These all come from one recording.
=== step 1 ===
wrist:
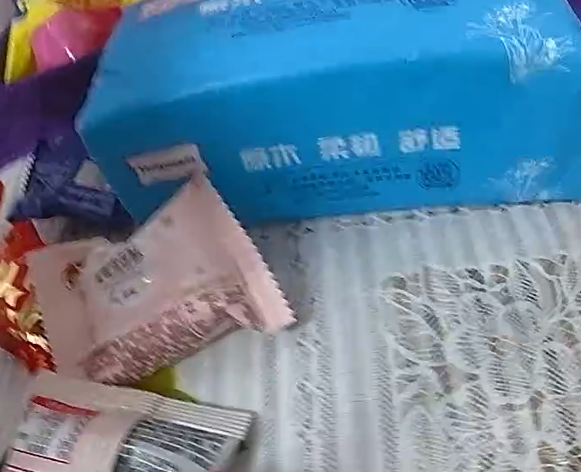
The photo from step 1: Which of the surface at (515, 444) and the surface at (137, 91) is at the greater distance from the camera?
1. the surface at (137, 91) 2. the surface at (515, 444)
1
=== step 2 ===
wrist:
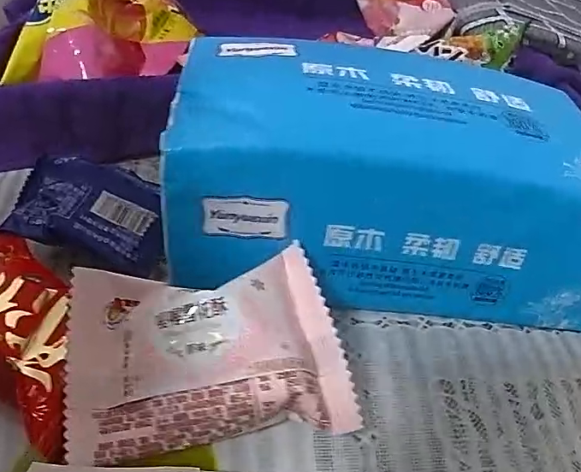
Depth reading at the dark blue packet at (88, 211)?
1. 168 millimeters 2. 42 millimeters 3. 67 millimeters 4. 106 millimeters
1
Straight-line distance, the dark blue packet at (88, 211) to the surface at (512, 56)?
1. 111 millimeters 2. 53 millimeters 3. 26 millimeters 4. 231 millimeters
4
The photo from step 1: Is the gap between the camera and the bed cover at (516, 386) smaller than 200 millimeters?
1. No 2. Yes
2
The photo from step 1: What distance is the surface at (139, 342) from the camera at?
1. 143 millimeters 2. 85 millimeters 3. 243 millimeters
1
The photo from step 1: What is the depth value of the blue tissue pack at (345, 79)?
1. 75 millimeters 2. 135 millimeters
2
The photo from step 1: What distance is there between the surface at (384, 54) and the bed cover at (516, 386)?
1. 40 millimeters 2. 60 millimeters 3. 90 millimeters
3
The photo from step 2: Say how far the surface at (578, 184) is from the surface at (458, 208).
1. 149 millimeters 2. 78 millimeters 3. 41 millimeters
3
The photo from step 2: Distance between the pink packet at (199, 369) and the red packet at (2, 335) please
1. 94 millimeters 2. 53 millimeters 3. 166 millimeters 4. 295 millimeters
2
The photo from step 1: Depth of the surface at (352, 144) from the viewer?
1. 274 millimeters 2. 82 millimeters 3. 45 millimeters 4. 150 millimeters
4
